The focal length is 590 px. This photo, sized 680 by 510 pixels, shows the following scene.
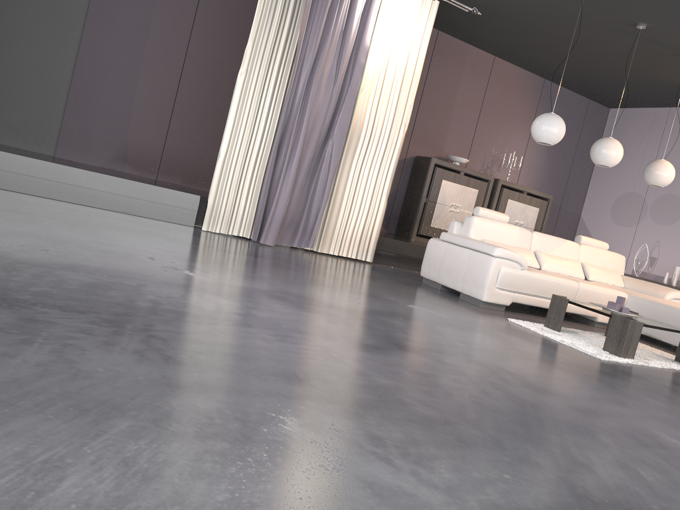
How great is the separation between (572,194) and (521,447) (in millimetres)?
8066

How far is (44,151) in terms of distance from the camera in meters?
5.76

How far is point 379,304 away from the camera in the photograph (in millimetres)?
3817

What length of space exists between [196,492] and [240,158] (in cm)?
454

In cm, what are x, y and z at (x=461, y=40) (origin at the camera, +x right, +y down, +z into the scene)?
(160, -244, 777)

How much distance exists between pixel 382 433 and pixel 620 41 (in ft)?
20.2

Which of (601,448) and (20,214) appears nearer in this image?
(601,448)

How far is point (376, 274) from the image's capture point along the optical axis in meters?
5.42

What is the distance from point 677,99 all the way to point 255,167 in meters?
5.95

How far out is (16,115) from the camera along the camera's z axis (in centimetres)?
560

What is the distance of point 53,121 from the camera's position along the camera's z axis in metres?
5.75

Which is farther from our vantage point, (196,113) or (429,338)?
(196,113)

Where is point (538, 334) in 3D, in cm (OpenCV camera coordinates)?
(144, 79, 427)

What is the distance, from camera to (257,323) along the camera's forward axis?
99.3 inches

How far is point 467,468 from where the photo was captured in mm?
1560

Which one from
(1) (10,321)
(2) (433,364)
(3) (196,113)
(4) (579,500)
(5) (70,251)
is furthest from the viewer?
(3) (196,113)

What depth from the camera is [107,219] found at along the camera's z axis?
4556mm

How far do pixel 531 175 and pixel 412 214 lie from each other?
7.71 feet

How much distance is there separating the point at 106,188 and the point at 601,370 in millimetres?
4103

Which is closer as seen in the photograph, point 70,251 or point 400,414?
point 400,414

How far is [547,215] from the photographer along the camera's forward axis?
8449 millimetres

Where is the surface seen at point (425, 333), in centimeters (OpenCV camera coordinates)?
(47, 59, 324)

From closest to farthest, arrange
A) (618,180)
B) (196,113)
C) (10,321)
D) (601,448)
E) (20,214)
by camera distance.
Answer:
(10,321) < (601,448) < (20,214) < (196,113) < (618,180)
